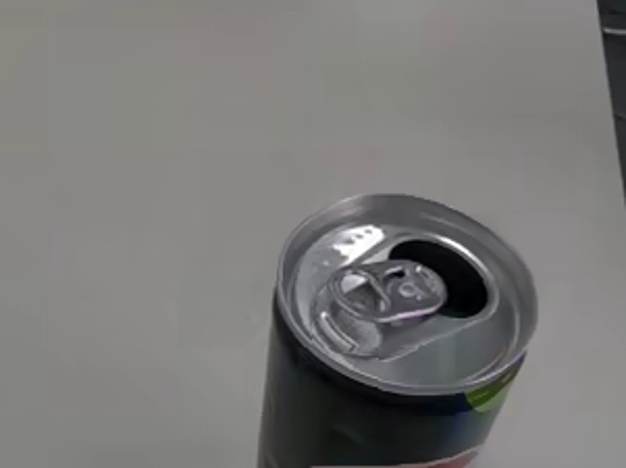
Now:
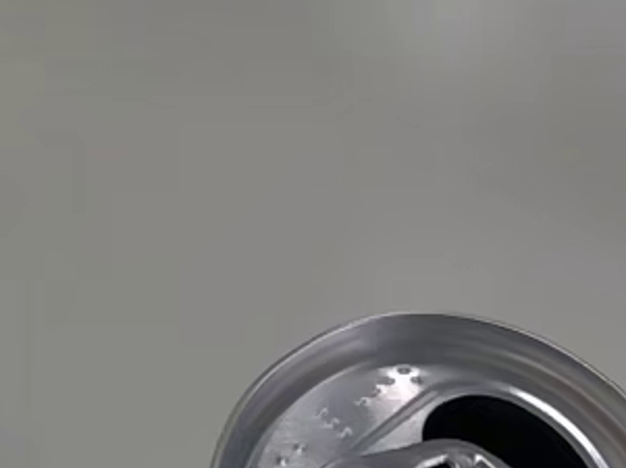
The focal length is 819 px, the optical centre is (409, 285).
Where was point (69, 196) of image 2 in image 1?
[90, 133]
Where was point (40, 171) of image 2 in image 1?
[62, 112]
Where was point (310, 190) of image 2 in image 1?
[285, 127]
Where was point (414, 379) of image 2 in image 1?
[382, 231]
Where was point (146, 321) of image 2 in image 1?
[165, 229]
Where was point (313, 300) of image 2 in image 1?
[292, 213]
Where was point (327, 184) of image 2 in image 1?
[298, 121]
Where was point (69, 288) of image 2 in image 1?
[101, 204]
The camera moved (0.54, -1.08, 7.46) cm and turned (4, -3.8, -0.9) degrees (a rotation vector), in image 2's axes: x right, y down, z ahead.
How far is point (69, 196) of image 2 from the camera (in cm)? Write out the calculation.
Same point in image 1: (90, 133)
Lens distortion: small
With the camera's turn undone = (90, 133) rotated by (-4, 3.8, 0.9) degrees = (156, 190)
Disparity in x = 156 − 69 = 87 px
Pixels from centre = 156 − 409 = -253 px
Depth = (focal length × move right − pixels from centre × move ahead) / disparity = (819 × 0.54 − (-253) × 7.46) / 87 = (442.26 − (-1887.38)) / 87 = 2329.64 / 87 = 26.8 cm
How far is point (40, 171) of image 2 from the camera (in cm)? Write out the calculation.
Same point in image 1: (62, 112)
Lens distortion: small
With the camera's turn undone = (62, 112) rotated by (-4, 3.8, 0.9) degrees = (130, 170)
Disparity in x = 130 − 40 = 90 px
Pixels from centre = 130 − 409 = -279 px
Depth = (focal length × move right − pixels from centre × move ahead) / disparity = (819 × 0.54 − (-279) × 7.46) / 90 = (442.26 − (-2081.34)) / 90 = 2523.6 / 90 = 28.0 cm
